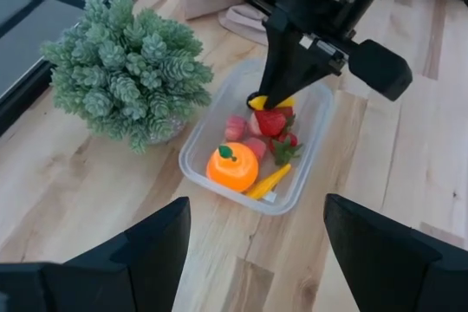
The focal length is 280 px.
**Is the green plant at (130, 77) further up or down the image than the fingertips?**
up

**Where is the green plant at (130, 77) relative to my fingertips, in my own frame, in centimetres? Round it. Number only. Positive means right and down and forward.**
[-10, -4, 15]

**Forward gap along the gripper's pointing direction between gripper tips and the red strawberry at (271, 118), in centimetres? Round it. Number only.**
21

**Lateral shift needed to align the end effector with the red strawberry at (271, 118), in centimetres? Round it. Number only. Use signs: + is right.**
3

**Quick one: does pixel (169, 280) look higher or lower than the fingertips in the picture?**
lower

